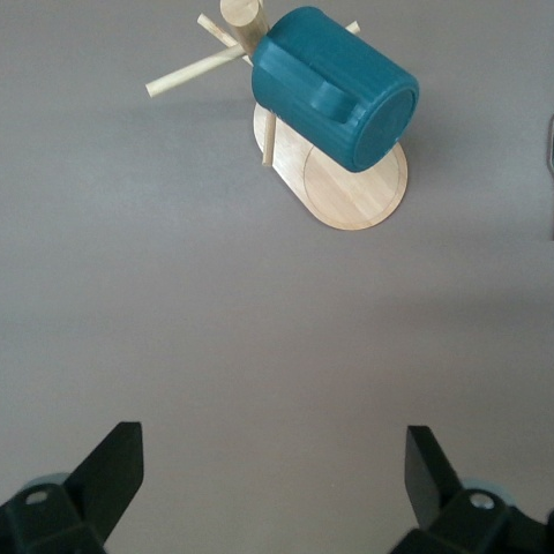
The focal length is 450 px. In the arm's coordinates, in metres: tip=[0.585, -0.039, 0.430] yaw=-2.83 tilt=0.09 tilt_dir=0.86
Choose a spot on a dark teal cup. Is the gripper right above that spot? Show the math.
Dark teal cup: pixel (327, 83)
Spot straight below the gripper: (321, 284)
Error right in the image ≈ 0.017 m
Error up in the image ≈ 0.167 m
Image right, in the arm's axes = (cos(yaw), sin(yaw)) = (cos(-2.83), sin(-2.83)) = (-0.952, -0.307)
Image up, in the arm's axes = (-sin(yaw), cos(yaw)) = (0.307, -0.952)
Move = error right × image right + error up × image up = 0.017 × (-0.952, -0.307) + 0.167 × (0.307, -0.952) = (0.035, -0.164) m
Goal = tip + move = (0.585, -0.039) + (0.035, -0.164) = (0.620, -0.203) m
Length of the move = √(0.035² + (-0.164)²) = 0.168 m
Lined up (within 0.02 m)? 0.168 ≥ 0.02, so no
